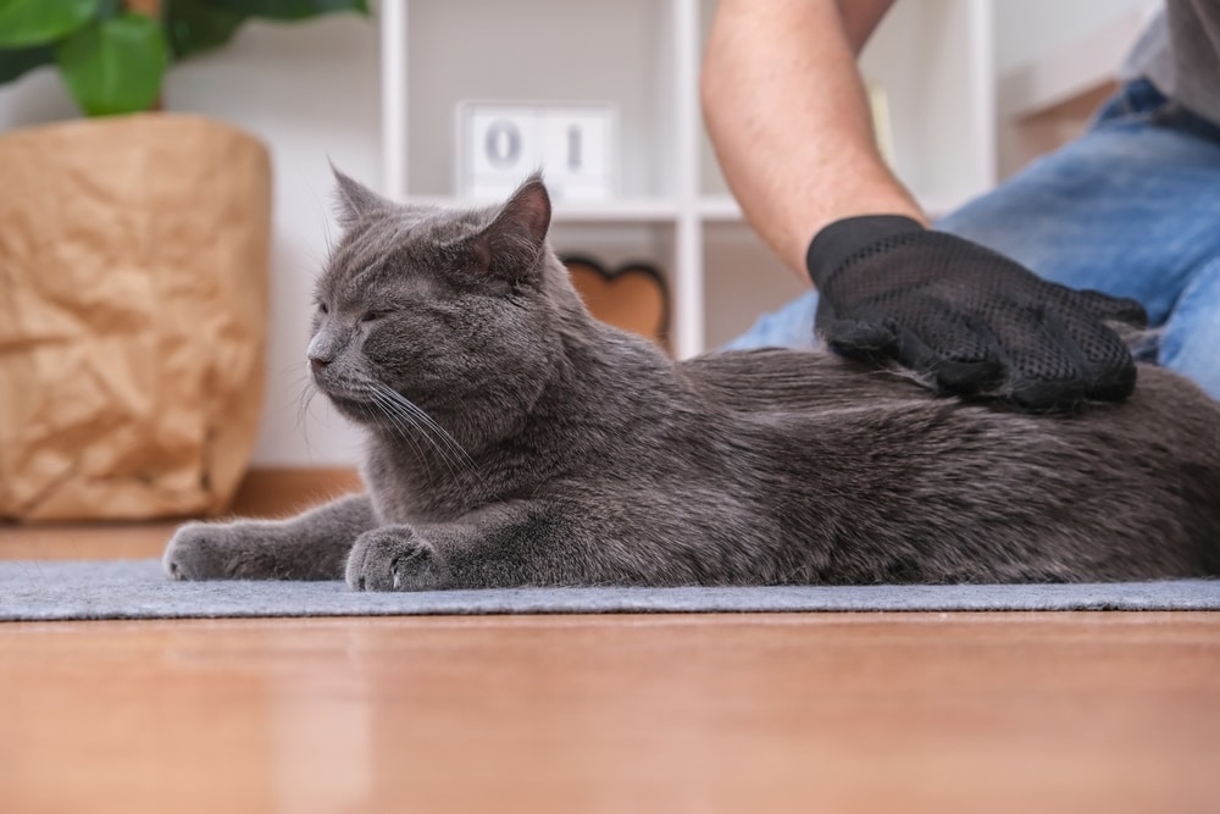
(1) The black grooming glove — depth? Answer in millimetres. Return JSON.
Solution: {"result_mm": 1144}
